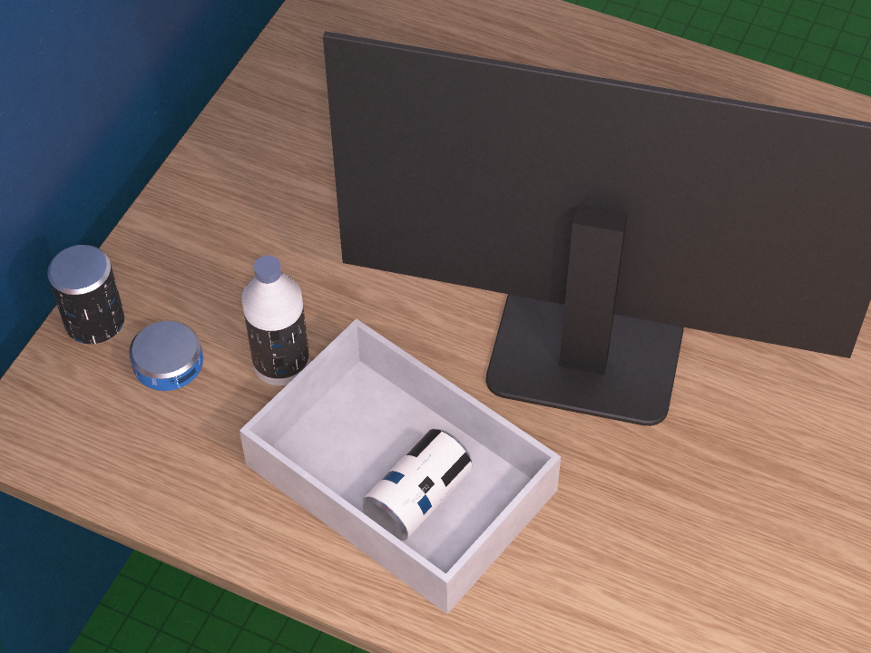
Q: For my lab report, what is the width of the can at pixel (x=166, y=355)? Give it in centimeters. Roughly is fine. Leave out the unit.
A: 8
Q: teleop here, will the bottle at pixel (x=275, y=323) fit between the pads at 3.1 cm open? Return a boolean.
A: False
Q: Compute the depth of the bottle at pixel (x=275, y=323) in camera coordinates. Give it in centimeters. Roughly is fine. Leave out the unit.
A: 184
